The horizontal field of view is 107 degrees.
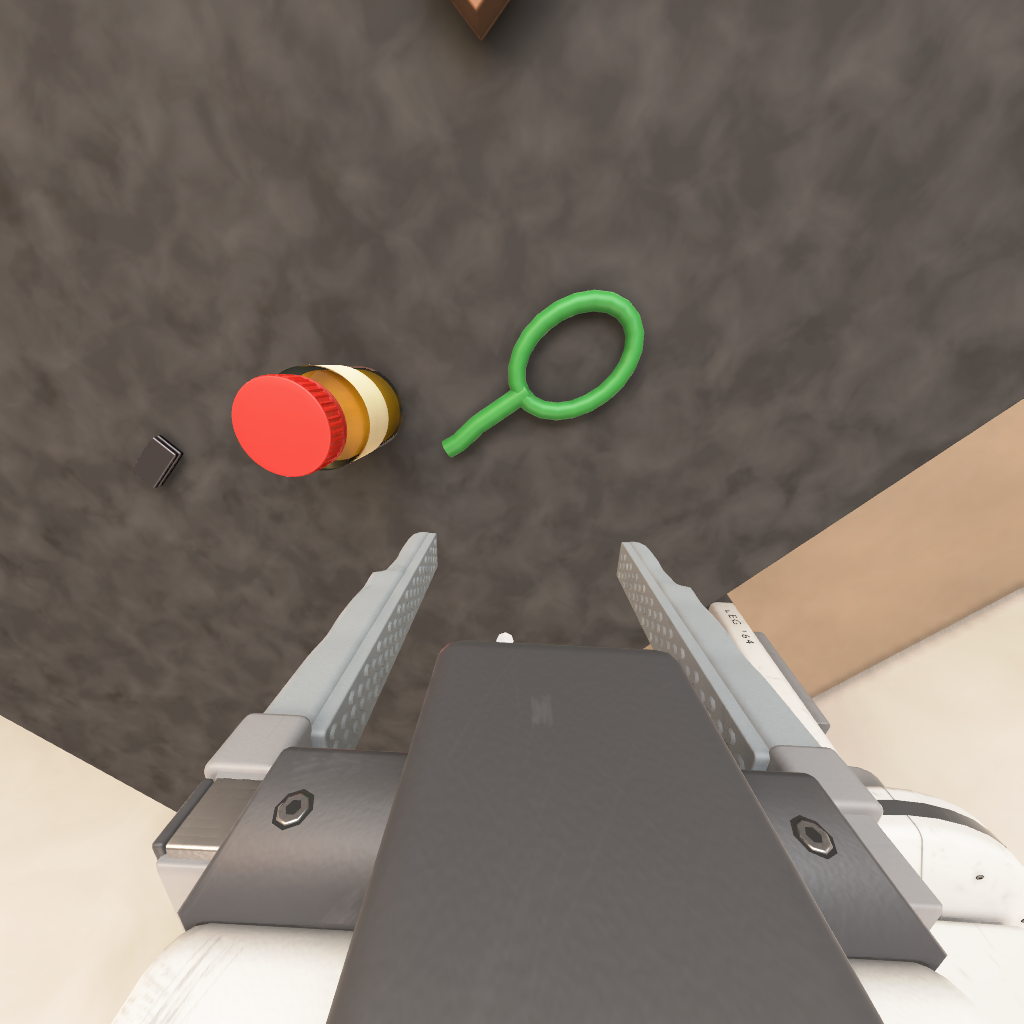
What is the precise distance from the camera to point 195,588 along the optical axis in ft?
1.475

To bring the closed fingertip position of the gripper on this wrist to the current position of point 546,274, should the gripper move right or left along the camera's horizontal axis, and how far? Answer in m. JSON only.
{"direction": "right", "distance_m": 0.022}

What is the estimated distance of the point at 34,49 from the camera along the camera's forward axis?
0.913 ft

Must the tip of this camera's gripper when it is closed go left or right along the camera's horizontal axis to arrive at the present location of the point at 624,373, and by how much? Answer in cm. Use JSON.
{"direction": "right", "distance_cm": 9.1}

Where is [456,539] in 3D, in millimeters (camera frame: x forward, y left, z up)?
(408, 61, -30)

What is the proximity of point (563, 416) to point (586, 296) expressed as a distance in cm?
9.7

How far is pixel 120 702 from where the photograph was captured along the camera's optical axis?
528 millimetres

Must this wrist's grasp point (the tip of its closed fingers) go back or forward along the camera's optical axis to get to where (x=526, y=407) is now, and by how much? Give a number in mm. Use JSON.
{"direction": "forward", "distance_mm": 171}

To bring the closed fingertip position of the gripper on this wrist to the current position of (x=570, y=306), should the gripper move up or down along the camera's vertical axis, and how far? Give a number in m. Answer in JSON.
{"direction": "up", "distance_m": 0.188}

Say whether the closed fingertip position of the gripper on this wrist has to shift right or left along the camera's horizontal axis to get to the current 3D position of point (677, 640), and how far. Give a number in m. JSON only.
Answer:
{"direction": "right", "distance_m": 0.039}

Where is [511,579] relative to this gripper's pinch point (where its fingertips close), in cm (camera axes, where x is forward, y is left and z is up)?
(25.5, 0.8, -5.8)

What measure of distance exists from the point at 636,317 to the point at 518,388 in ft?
0.368

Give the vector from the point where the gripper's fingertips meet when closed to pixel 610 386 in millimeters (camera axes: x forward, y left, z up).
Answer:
(161, -80, 129)

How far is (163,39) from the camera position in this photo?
27.3cm

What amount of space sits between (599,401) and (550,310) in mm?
86

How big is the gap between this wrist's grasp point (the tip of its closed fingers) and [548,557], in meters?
0.247

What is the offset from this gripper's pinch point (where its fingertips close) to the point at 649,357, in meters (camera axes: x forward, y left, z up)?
(0.165, -0.116, 0.157)

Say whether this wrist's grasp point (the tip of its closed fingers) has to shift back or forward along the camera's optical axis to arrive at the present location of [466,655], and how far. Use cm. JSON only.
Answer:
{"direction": "back", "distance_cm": 12.2}

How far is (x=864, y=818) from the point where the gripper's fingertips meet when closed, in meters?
0.122

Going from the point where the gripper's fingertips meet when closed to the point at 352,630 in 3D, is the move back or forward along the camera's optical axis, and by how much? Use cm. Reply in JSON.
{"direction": "back", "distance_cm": 6.9}
